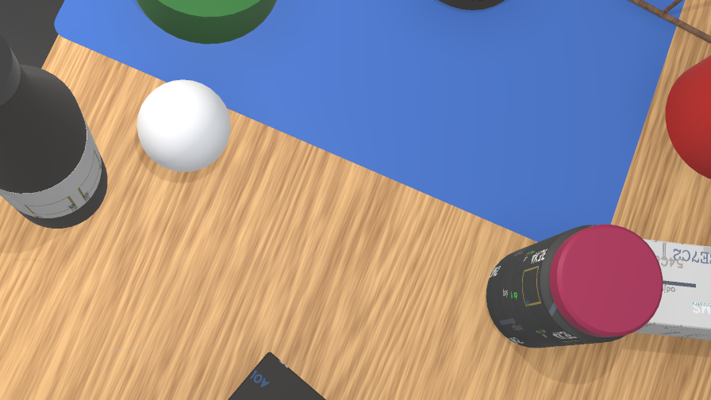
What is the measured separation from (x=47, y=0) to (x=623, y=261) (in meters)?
1.132

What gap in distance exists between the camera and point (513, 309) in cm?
56.4

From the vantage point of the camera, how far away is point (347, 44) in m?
0.633

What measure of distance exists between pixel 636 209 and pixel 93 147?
1.201 ft

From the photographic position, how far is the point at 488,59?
648 mm

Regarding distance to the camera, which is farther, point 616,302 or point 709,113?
point 709,113

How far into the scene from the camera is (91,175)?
1.705 ft

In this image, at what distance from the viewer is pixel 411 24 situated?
64.4cm

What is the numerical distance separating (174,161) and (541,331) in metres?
0.239

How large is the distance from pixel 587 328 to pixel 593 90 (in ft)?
0.730

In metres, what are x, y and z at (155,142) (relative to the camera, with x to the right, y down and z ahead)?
(-0.119, -0.034, 0.554)

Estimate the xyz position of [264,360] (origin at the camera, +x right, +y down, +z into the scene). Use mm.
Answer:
(-54, 96, 558)

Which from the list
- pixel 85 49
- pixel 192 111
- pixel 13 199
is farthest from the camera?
pixel 85 49

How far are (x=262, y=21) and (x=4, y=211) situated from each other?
0.673 ft

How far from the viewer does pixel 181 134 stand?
54.9cm

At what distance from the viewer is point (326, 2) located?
636 mm

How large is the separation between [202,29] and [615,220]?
0.306 meters

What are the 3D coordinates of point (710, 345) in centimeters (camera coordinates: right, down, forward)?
(24.2, 9.9, 63.7)

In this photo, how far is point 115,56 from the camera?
0.605 metres

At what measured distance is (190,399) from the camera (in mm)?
574

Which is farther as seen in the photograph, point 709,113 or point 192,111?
point 709,113

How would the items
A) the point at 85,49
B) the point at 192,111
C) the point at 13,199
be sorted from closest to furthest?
the point at 13,199
the point at 192,111
the point at 85,49
